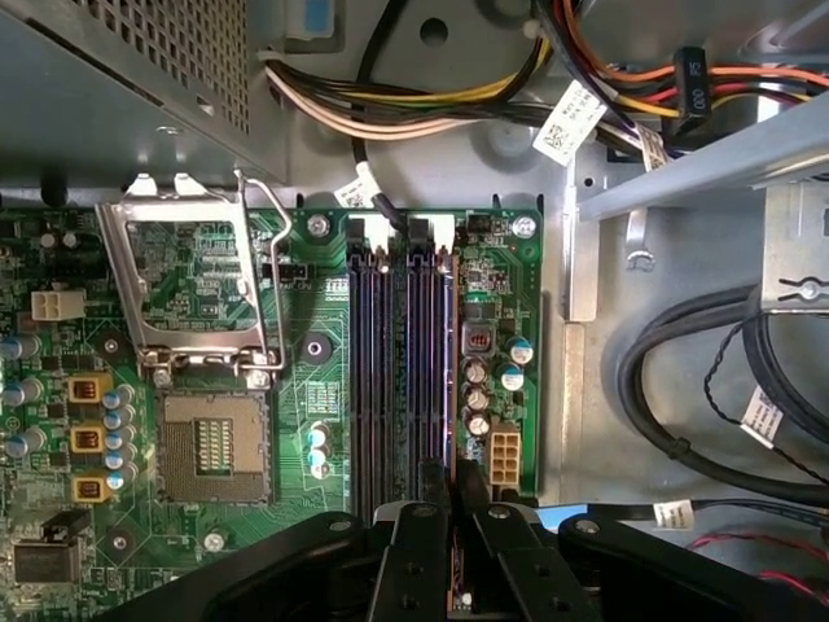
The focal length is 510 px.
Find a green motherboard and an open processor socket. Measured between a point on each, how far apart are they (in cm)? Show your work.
Green motherboard: pixel (196, 544), depth: about 19.2 cm
Open processor socket: pixel (214, 449), depth: about 18.8 cm
Difference across the image: about 3.9 cm
Depth difference = 19.2 - 18.8 = 0.4 cm
Distance = sqrt(difference across the image^2 + depth difference^2) = sqrt(3.9^2 + 0.4^2) = 3.9 cm
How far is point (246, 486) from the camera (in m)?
0.188
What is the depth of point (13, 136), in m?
0.121
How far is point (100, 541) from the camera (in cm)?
19.2
